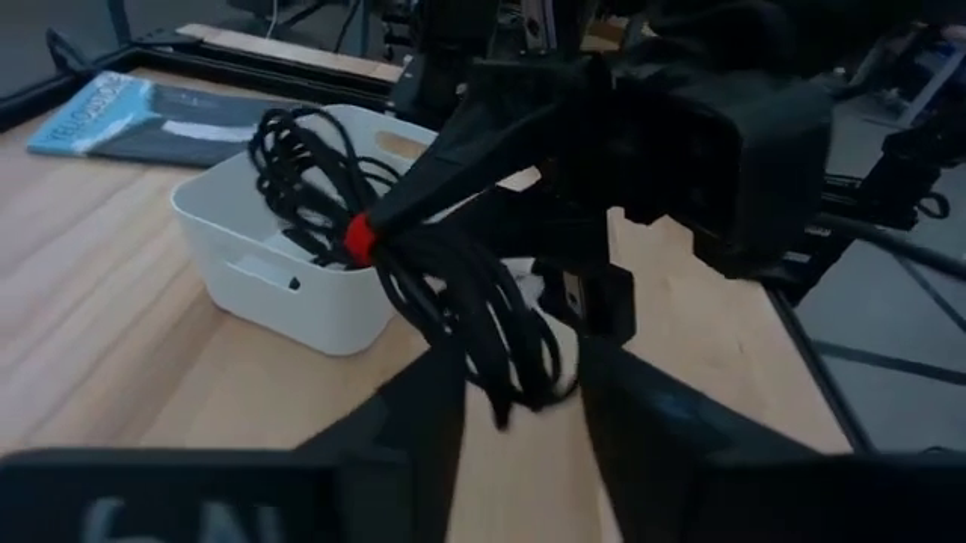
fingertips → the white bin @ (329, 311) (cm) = 20.9
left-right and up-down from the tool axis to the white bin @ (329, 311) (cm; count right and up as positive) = (-10.5, -6.4)
